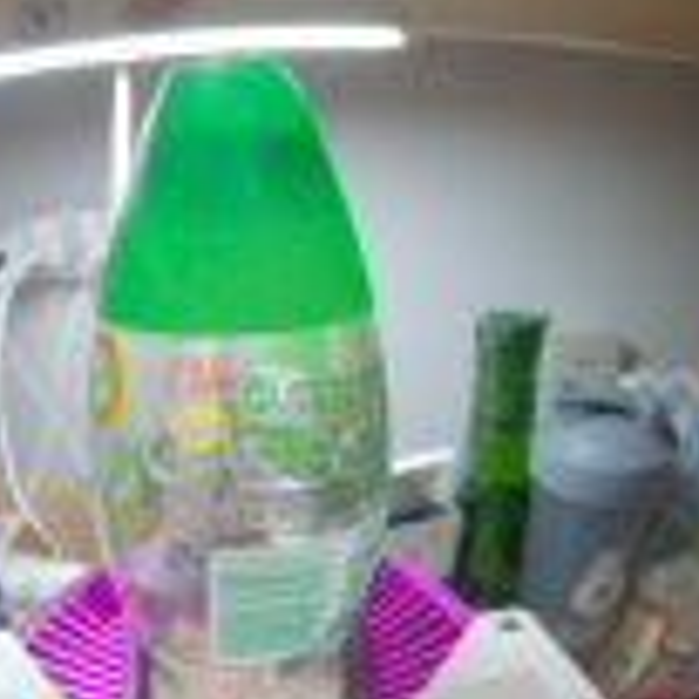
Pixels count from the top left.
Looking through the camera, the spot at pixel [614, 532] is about 30.0 centimetres away.
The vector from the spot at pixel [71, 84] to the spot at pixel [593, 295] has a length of 58.8 centimetres.
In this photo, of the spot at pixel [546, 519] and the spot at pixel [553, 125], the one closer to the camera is the spot at pixel [546, 519].
